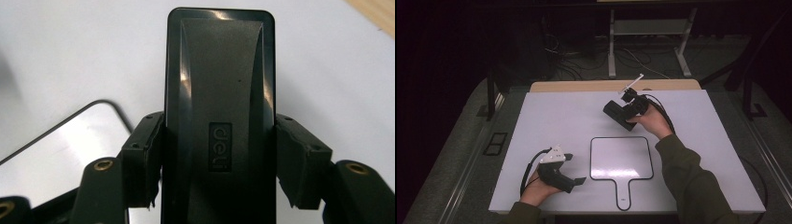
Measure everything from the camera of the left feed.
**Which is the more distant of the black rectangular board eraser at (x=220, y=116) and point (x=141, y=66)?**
My answer is point (x=141, y=66).

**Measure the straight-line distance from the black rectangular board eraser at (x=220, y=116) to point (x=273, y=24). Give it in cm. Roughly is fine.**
Around 4 cm.

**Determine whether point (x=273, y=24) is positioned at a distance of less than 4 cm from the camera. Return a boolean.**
false

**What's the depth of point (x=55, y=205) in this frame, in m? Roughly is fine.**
Point (x=55, y=205) sits about 0.06 m away.

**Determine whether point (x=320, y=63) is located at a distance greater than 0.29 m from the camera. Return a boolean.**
false

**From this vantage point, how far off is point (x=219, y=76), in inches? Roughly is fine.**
About 3 in.

